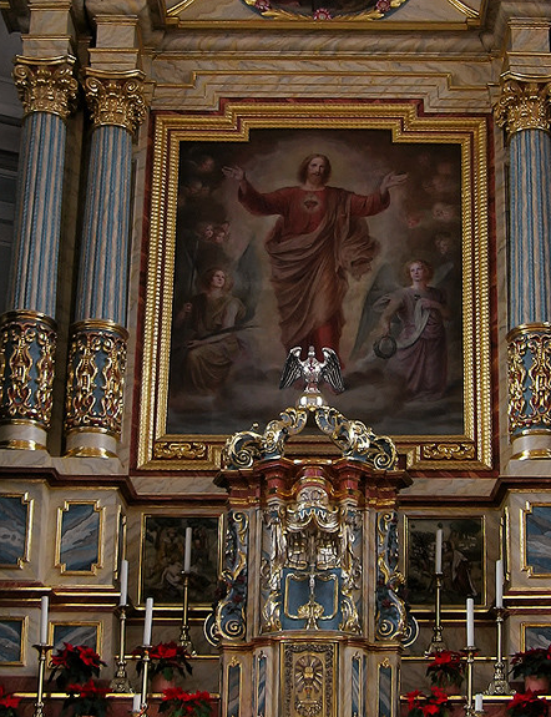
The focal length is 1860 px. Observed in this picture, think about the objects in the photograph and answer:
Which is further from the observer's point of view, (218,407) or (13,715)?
(218,407)

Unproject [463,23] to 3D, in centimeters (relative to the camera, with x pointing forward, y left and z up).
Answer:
(1440, -146, 261)

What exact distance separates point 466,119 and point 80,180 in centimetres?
299

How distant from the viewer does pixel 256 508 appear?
11.7 metres

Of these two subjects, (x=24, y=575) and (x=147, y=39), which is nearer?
(x=24, y=575)

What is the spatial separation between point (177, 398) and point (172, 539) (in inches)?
43.7

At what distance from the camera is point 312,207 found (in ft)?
46.3

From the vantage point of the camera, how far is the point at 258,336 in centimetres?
1368

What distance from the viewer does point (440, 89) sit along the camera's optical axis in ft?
47.2

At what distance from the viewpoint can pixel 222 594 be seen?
11748mm

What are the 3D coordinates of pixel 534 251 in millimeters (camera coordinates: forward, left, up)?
(13315, -1856, 769)

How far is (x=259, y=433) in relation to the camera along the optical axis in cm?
1215

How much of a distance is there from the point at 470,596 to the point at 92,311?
135 inches

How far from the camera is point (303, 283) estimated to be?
1386 cm

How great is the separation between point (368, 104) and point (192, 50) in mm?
1442

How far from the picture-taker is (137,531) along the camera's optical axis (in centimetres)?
1294

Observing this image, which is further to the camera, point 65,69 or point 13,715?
point 65,69

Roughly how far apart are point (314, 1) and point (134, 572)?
4836 mm

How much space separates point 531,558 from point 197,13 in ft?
16.9

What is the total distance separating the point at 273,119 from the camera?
47.1 ft

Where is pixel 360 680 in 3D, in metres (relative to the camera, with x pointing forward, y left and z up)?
(11.23, -0.51, -1.93)
